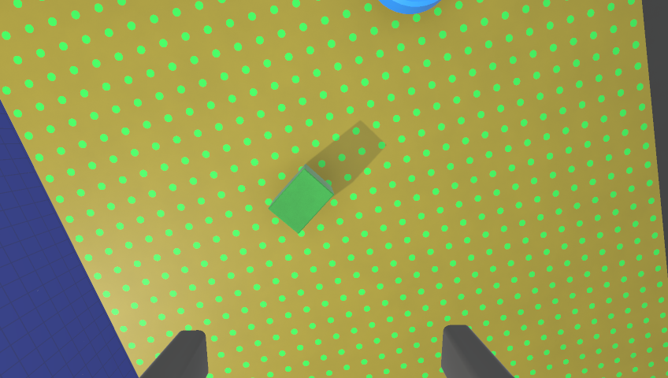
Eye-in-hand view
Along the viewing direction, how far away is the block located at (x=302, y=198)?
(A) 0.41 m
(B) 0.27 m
B
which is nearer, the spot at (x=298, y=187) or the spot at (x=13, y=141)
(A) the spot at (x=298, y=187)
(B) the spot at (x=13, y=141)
A
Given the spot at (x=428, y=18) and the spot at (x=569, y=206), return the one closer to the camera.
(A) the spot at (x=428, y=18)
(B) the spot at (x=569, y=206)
A
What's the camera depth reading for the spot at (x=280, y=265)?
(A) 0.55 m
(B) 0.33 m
B
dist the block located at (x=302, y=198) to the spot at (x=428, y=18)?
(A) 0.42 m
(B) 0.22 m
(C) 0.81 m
B
